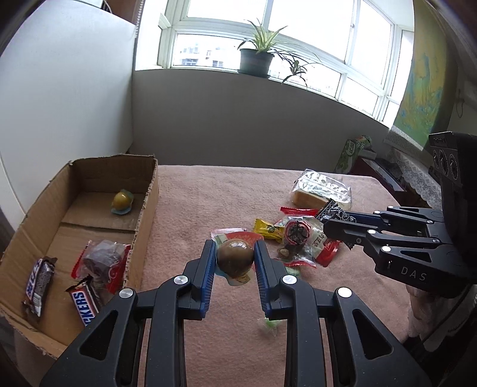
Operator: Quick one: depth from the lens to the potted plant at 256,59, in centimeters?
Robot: Depth: 58.3 cm.
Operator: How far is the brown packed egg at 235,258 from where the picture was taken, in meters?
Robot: That's 0.108 m.
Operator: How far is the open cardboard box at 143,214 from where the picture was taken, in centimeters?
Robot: The open cardboard box at 143,214 sits about 15.5 cm away.
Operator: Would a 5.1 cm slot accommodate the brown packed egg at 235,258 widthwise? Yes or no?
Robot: yes
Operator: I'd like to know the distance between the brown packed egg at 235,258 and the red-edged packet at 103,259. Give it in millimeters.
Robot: 124 mm or so.
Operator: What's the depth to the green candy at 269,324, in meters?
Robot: I'd say 0.140 m.
